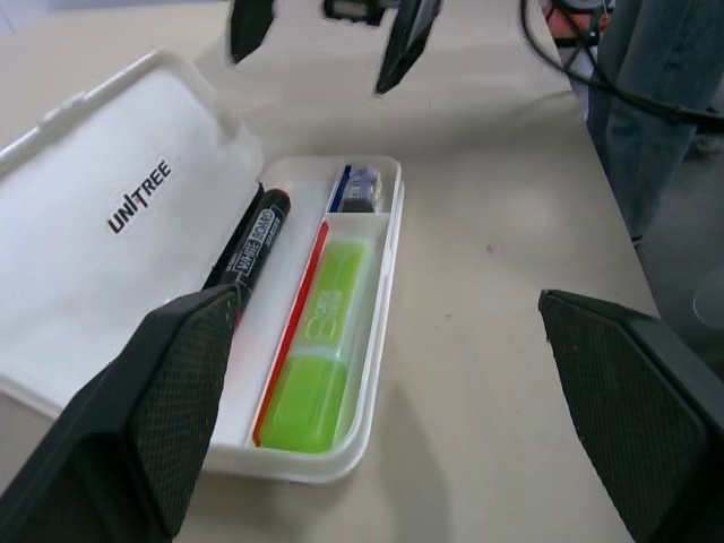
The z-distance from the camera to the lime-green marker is 16 cm.
